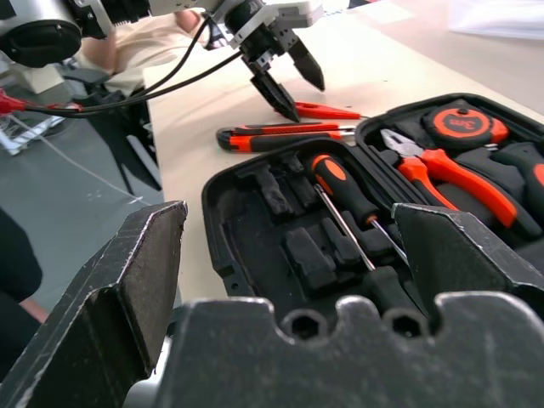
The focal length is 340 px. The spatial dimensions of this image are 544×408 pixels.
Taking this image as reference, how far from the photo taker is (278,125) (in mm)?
372

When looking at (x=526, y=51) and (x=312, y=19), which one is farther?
(x=526, y=51)

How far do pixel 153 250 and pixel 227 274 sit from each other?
0.17m

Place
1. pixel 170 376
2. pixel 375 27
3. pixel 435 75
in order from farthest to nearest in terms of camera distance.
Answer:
pixel 375 27 > pixel 435 75 > pixel 170 376

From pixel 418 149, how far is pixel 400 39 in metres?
0.32

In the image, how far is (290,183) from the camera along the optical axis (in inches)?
11.82

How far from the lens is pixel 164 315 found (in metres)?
0.08

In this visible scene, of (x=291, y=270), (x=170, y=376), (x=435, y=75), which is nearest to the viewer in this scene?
(x=170, y=376)

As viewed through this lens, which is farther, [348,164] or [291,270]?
[348,164]

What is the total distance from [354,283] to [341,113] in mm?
218

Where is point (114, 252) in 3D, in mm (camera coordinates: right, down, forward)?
(-29, 10, 64)

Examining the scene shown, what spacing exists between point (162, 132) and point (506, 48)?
0.46 metres

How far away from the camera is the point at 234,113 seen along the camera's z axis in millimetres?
435

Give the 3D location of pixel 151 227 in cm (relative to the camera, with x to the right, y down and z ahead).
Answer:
(-2.5, 0.5, 7.3)

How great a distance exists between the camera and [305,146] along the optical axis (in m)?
0.32

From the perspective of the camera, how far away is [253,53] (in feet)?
1.20

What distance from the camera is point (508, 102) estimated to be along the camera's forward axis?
1.169 feet

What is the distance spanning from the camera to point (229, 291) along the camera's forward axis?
21.9cm

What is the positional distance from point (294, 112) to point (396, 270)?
22.6 centimetres

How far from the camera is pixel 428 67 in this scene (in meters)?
0.44

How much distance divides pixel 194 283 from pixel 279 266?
67 millimetres

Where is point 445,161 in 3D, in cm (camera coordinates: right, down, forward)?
(14.1, -3.3, 26.9)
